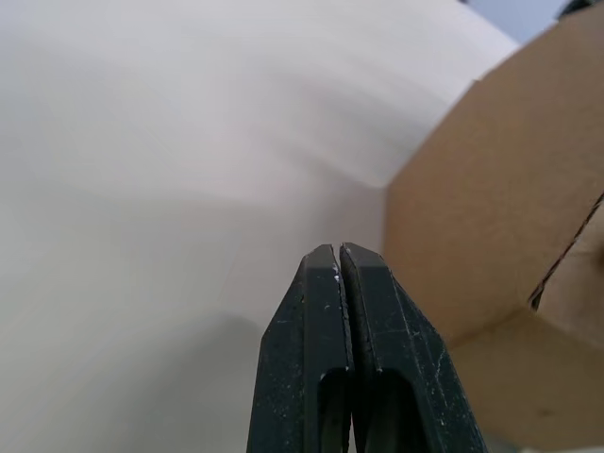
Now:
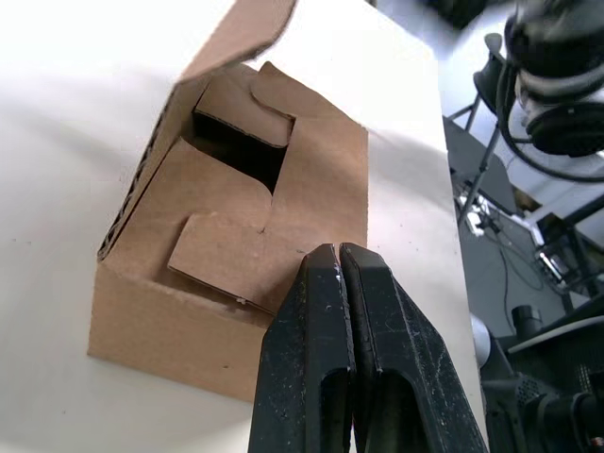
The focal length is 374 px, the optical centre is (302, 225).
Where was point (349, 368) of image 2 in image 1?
on the gripper
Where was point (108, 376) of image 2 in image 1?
hidden
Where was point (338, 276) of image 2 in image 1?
on the gripper
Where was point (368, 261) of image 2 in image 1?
on the gripper
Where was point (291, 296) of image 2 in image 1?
on the gripper
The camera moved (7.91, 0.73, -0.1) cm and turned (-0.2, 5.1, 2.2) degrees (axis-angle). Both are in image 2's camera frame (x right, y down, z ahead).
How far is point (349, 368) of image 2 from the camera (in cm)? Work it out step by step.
Same point in image 1: it moves with the camera, so can't triangulate
Depth by eye ≈ 5.8 cm
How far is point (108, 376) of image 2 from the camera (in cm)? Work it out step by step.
Same point in image 1: hidden, so can't triangulate
Depth by eye ≈ 12.1 cm
